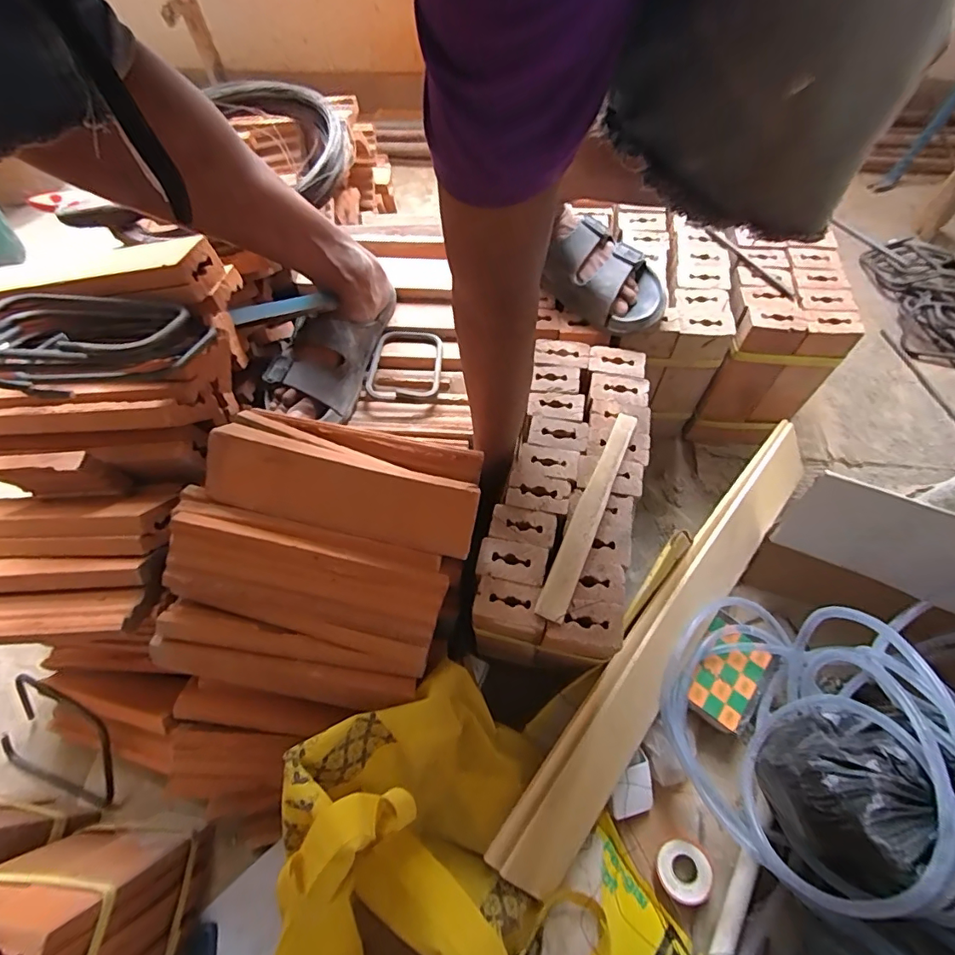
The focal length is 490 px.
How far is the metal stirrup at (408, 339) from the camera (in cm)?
62.4
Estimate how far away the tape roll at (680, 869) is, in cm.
51.9
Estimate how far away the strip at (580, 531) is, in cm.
48.5
